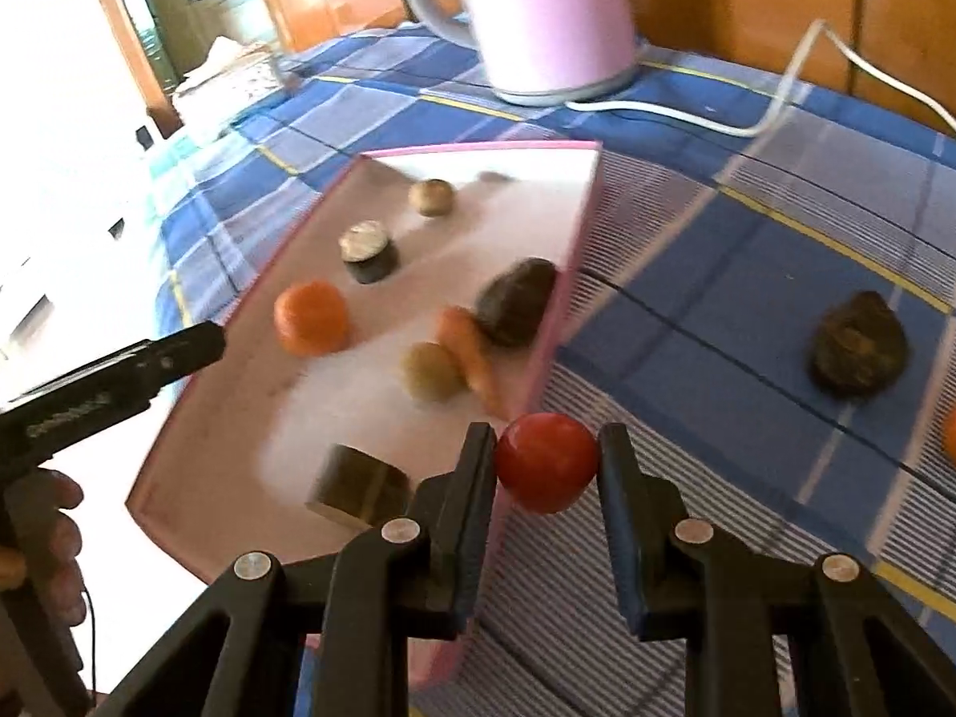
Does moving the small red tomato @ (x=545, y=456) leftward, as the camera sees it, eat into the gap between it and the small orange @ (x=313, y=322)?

yes

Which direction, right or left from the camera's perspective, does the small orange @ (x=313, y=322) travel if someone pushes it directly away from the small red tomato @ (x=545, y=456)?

left

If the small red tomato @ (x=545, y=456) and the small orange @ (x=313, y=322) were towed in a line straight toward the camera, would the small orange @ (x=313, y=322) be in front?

no

